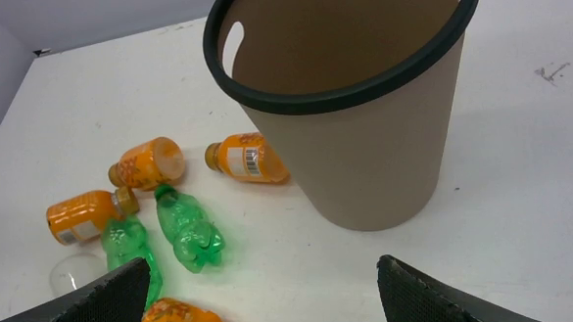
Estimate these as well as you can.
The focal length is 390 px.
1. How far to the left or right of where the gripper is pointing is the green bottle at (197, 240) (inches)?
Left 3.2 inches
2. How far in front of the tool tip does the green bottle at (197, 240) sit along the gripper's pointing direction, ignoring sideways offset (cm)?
17.9 centimeters
